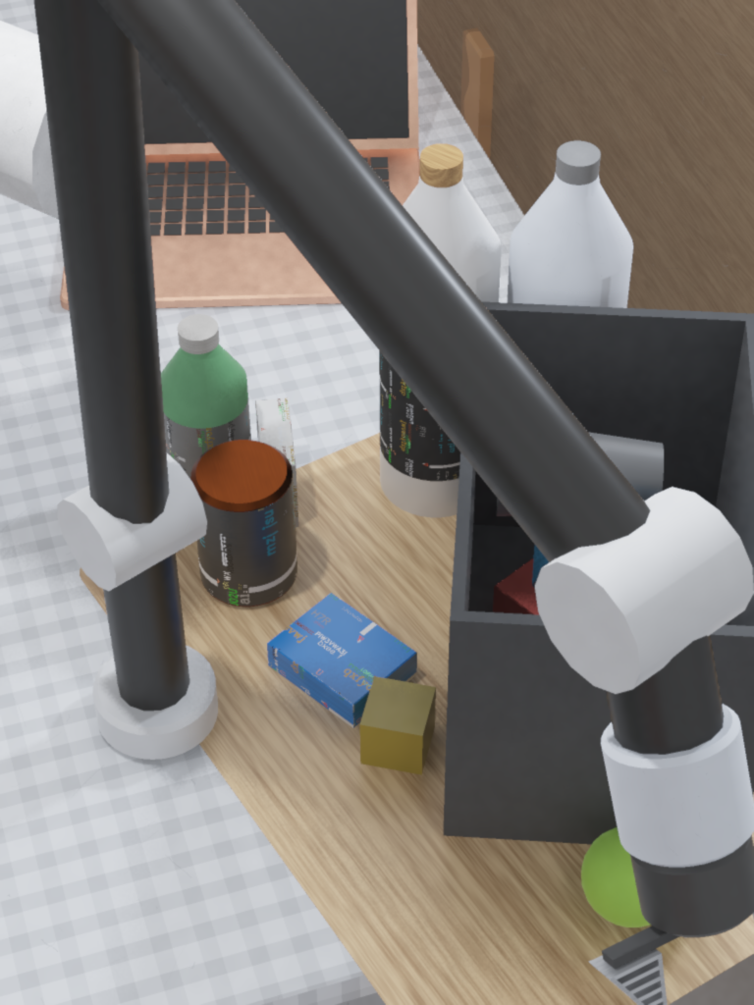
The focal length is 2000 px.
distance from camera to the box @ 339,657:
1.43 m
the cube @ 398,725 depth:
1.37 m
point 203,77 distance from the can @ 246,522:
0.56 m
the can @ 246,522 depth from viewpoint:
1.43 m
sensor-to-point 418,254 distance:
0.90 m
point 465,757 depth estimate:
1.29 m
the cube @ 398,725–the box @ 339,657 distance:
0.09 m
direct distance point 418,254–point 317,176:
0.06 m
